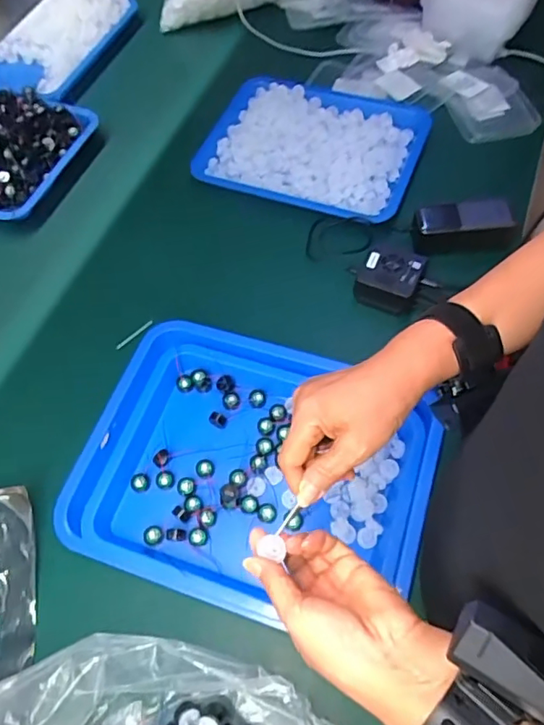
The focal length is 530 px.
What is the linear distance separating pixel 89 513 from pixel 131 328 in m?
0.302

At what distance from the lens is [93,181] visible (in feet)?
2.903

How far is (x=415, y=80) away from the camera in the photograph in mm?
913

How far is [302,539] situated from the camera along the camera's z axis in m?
0.381

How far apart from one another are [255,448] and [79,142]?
23.06 inches

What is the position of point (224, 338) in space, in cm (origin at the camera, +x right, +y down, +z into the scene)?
(-6.1, -3.0, 68.9)

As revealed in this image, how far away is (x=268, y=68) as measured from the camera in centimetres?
96.5

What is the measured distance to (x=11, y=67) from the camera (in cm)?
95.3

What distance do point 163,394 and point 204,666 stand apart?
298mm

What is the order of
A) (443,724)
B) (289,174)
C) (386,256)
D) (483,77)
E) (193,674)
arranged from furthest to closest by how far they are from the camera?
(483,77), (289,174), (386,256), (193,674), (443,724)

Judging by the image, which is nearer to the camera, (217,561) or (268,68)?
(217,561)

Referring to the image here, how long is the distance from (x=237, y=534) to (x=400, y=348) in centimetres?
30.1

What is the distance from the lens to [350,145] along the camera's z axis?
2.736 ft

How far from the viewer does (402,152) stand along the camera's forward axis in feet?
2.767

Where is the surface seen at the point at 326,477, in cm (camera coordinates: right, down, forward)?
(4.0, 8.4, 39.2)

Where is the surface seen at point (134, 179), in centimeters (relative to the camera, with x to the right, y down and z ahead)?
(-24.3, -32.5, 94.6)

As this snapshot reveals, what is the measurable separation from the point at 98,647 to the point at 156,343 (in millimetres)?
348

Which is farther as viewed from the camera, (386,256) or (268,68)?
(268,68)

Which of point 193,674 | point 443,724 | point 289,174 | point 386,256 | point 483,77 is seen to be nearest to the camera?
point 443,724

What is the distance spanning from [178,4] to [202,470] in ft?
2.724

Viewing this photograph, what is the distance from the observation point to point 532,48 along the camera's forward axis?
0.911 meters

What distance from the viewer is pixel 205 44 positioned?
99.0cm

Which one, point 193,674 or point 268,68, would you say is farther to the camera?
point 268,68
